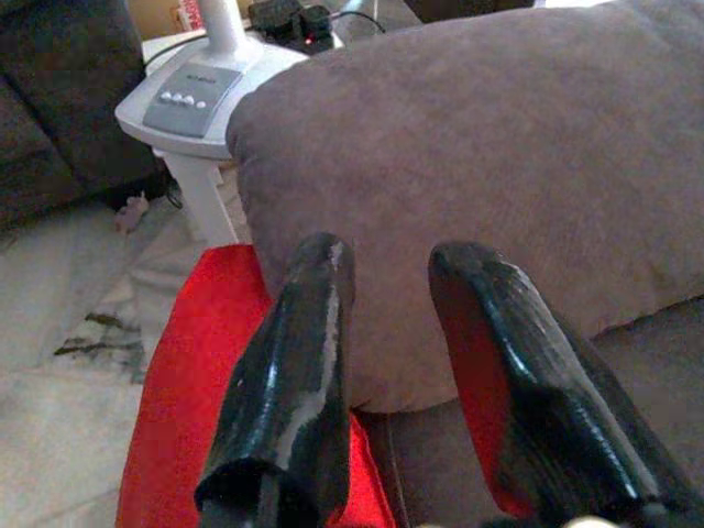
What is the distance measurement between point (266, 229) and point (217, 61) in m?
0.464

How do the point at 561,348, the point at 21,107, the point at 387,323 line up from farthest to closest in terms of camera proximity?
the point at 21,107, the point at 387,323, the point at 561,348

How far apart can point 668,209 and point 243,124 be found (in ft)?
0.980

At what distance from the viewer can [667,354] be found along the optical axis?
321mm

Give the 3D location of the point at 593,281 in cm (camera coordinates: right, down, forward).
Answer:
(15.8, 1.5, 28.9)

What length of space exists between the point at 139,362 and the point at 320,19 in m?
0.679

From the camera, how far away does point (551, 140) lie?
0.935ft

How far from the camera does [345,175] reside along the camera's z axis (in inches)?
10.65

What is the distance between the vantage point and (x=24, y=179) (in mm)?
874

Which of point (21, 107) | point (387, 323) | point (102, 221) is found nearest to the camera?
point (387, 323)

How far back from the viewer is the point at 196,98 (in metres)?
0.608

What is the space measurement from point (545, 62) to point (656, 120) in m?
0.085

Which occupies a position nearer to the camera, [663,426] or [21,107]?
[663,426]

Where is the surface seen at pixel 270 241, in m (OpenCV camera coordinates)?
(-0.053, -0.011, 0.291)

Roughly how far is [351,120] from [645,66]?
0.217 m

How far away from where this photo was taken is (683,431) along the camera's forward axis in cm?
28.9

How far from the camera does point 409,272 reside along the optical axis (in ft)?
0.857

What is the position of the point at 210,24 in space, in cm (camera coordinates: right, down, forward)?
(-19.5, -32.4, 62.0)

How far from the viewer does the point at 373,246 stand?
261mm

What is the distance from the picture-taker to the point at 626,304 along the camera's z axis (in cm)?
30.4

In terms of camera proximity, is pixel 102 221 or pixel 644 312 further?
pixel 102 221

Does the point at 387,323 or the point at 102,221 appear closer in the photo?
the point at 387,323

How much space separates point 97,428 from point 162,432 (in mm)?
530
